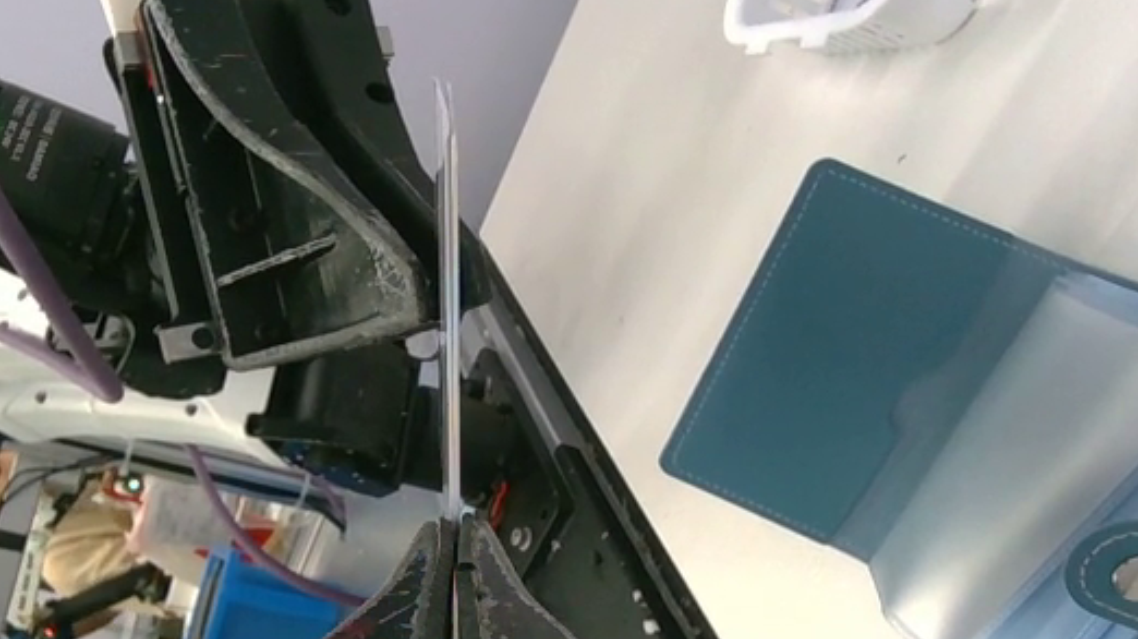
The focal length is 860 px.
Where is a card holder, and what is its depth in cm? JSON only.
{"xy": [927, 393], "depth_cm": 24.3}
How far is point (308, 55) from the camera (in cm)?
22.2
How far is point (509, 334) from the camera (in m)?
0.599
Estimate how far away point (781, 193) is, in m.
0.360
